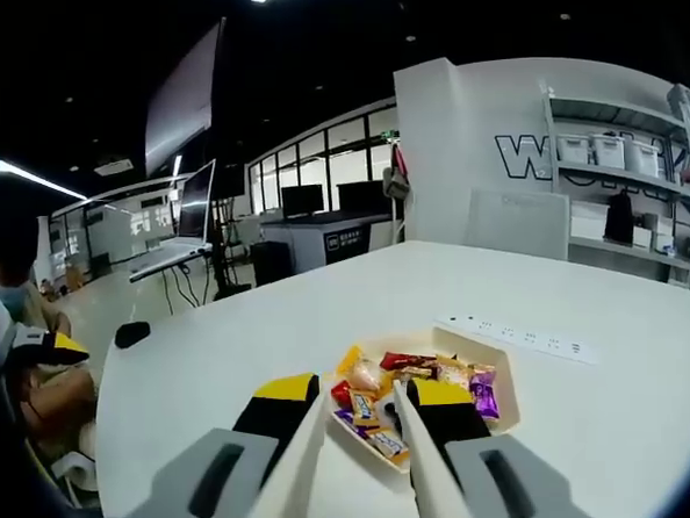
the surface at x=554, y=268–the surface at x=445, y=223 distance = 6 feet.
the surface at x=445, y=223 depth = 8 feet.
foreground pick, the surface at x=419, y=223 vs the surface at x=336, y=296 = The surface at x=336, y=296.
relative depth the surface at x=428, y=231 wrt the surface at x=554, y=268 = 6 feet.
